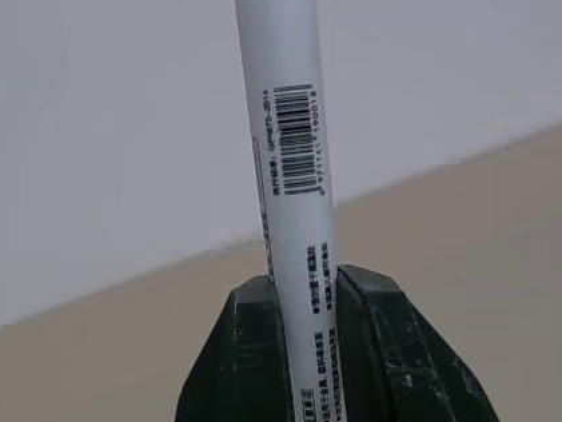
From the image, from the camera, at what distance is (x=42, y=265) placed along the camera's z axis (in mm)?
554

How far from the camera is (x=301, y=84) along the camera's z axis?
0.277ft

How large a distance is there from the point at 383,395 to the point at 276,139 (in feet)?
0.141

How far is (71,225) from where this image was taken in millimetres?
557

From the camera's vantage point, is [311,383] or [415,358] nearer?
[415,358]

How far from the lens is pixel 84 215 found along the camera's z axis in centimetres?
56.0

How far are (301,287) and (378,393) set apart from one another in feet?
0.095

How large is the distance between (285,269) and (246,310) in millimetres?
15

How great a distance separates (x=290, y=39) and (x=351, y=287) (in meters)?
0.041

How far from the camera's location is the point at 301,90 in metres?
0.085

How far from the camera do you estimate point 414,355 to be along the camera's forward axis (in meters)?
0.069

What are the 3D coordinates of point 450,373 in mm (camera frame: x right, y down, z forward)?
(21, 20, 67)

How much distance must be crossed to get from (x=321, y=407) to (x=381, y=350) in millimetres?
32

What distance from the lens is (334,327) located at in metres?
0.094

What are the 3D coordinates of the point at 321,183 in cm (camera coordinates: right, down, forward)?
(0.6, -0.5, 8.8)

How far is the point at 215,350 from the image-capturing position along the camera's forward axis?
71mm

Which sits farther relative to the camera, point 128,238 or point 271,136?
point 128,238

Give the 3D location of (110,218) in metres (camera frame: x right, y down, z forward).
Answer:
(-0.188, 0.008, 0.573)

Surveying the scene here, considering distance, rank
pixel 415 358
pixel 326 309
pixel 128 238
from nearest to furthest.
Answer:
pixel 415 358 < pixel 326 309 < pixel 128 238

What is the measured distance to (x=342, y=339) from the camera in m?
0.091

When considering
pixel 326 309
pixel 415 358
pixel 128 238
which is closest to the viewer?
pixel 415 358

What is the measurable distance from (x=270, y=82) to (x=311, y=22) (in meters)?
0.011
